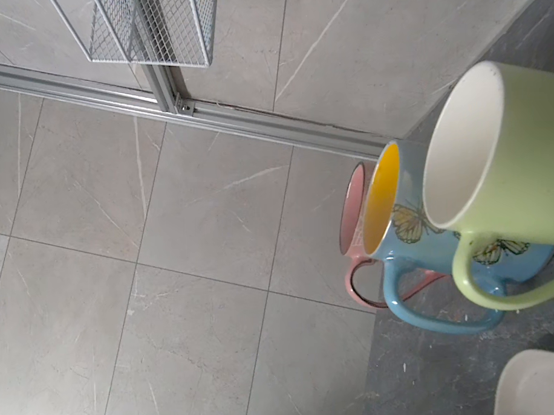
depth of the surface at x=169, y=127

798 mm

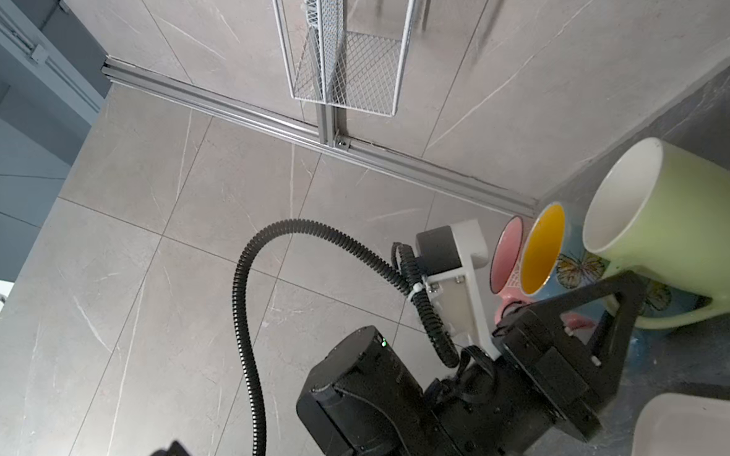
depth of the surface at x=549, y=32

481 mm

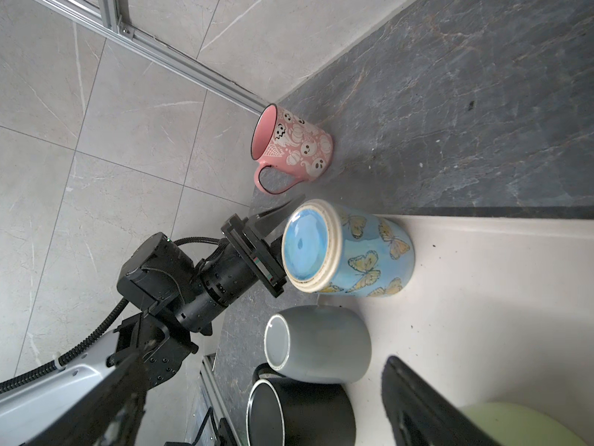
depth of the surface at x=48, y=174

494 mm

